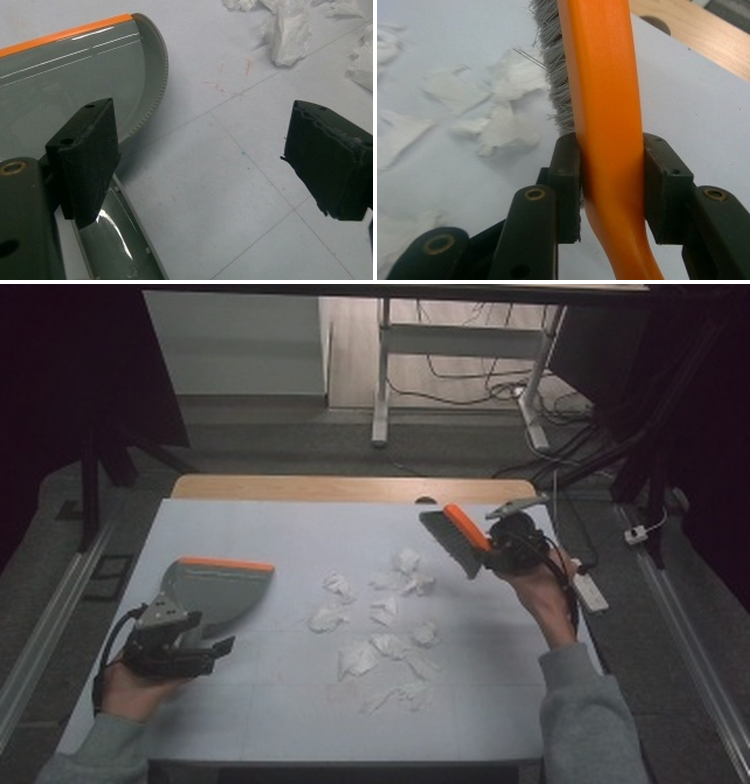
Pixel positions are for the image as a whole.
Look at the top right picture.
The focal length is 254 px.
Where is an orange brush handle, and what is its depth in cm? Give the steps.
Location: (608, 110)
Edges: (578, 144), (642, 135)
Size in pixels = sqrt((642 - 578)^2 + (144 - 135)^2) = 65 px
True size ≈ 2.3 cm
Depth = focal length * true size / size in pixels = 254 * 2.3 / 65 = 9.0 cm
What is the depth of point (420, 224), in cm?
17.3
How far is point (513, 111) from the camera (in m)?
0.21
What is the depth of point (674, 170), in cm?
7.7
